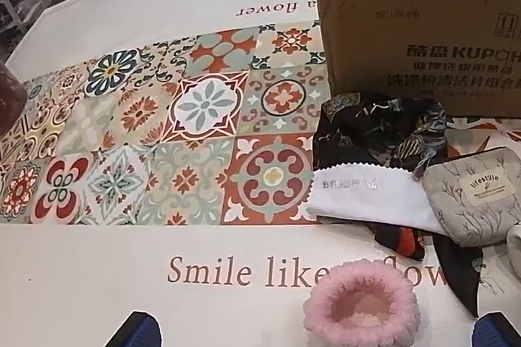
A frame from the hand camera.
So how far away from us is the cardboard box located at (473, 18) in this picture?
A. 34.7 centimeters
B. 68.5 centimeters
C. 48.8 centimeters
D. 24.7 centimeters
D
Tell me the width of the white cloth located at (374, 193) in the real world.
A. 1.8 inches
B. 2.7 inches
A
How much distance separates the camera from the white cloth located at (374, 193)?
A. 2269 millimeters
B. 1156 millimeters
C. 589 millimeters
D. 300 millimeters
D
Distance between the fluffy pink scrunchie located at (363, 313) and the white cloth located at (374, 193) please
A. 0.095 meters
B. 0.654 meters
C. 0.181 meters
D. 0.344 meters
A
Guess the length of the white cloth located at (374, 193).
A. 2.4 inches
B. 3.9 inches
B
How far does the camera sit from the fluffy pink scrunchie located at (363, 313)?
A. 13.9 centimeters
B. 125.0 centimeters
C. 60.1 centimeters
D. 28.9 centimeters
D
